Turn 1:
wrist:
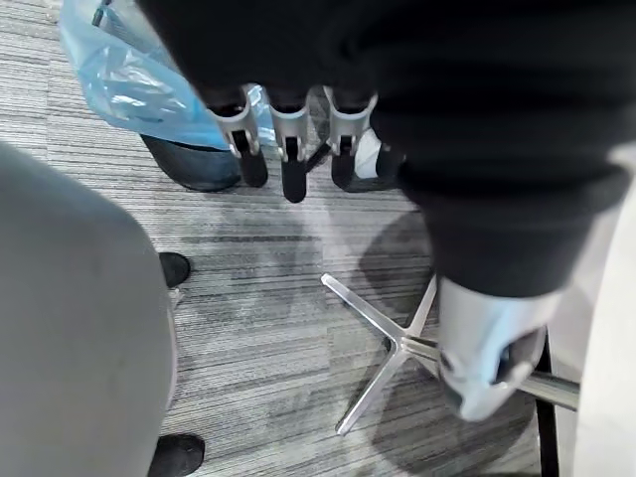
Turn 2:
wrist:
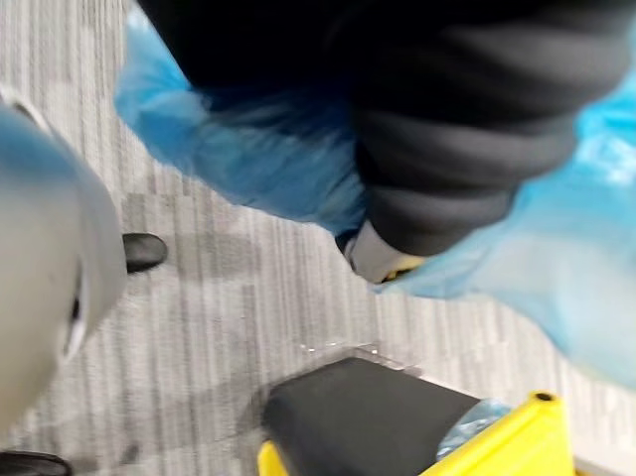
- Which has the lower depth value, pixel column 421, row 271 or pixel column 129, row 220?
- Pixel column 421, row 271
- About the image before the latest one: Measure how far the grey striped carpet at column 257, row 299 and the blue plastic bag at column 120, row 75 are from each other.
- 423 millimetres
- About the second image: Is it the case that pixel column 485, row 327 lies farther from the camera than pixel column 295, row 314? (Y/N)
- Y
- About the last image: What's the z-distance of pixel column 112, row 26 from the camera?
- 555 millimetres
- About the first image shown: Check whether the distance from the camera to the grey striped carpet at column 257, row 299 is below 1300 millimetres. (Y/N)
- Y
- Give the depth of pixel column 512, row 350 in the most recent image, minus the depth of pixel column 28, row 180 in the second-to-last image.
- 965 millimetres
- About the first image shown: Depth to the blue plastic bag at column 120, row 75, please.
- 248 millimetres
